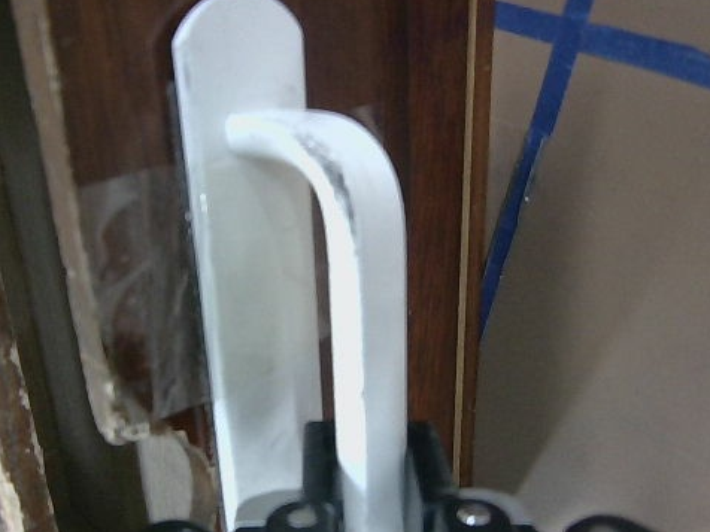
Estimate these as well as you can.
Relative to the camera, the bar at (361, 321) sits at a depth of 114 millimeters.
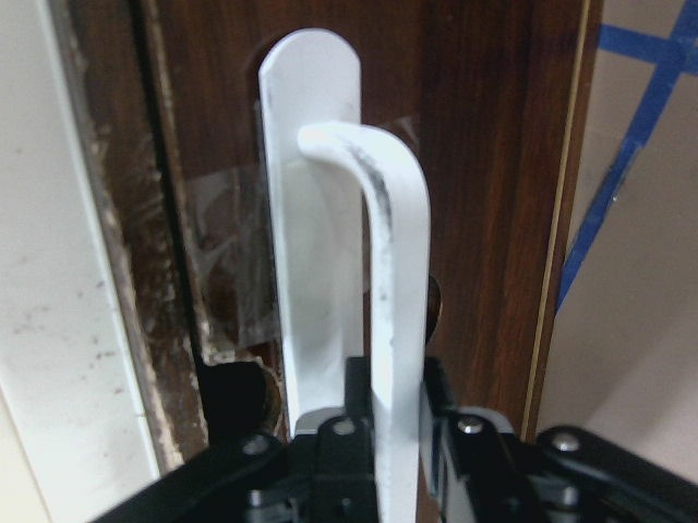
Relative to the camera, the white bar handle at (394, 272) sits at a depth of 118 millimeters.
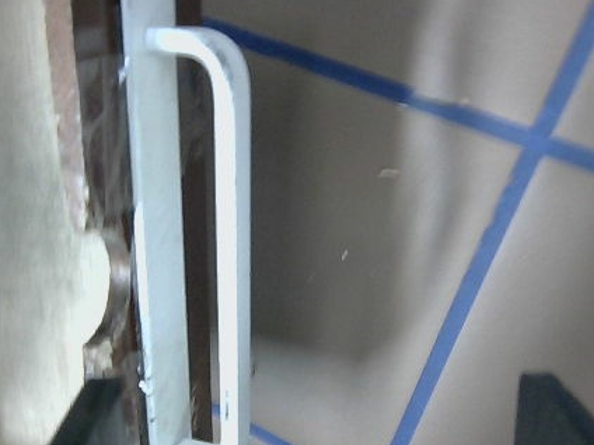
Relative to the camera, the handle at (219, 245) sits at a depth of 218 millimeters.
